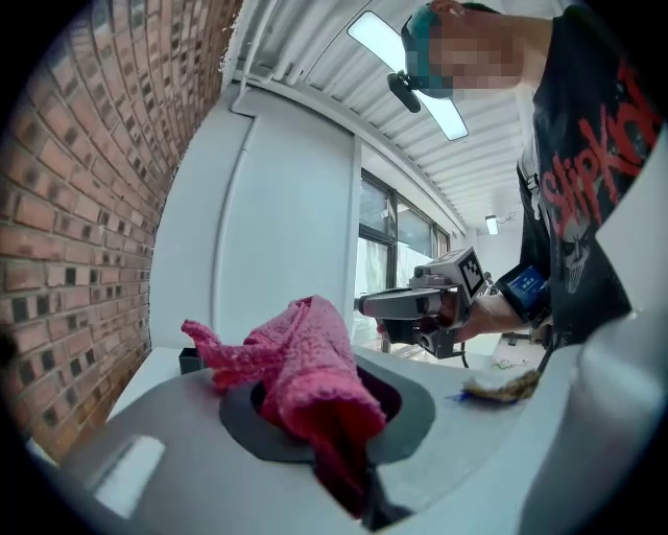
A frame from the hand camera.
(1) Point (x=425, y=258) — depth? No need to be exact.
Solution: 9 ft or so.
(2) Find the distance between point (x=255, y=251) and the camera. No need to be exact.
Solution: Depth: 3 ft.
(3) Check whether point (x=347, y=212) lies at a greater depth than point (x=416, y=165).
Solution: no
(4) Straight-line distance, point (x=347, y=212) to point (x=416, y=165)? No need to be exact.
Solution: 5 ft or so.
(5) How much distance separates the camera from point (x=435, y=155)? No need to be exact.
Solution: Depth: 5 ft.
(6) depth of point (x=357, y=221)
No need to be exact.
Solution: I'd estimate 4 ft.
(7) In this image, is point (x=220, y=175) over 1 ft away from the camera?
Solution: yes
